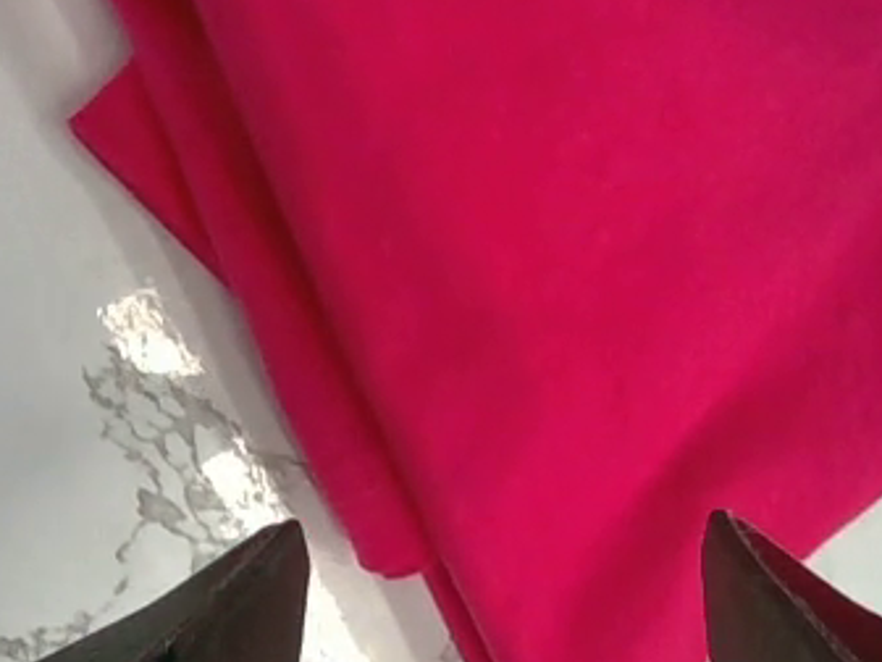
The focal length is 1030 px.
Operator: Camera-to-red cloth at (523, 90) range, in centimeters? Roughly is fine.
Robot: 18 centimetres
